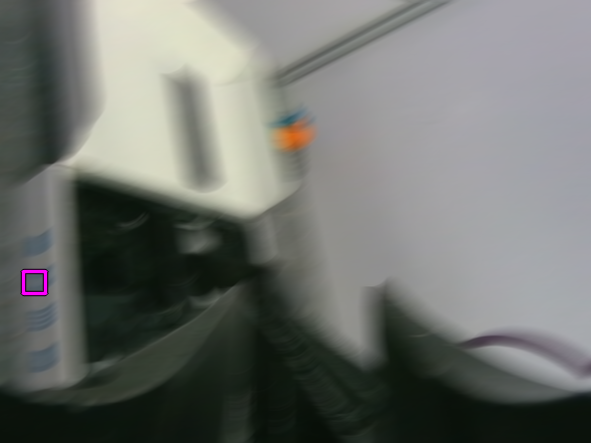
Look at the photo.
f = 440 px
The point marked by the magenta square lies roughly 11.0 inches from the fingertips.
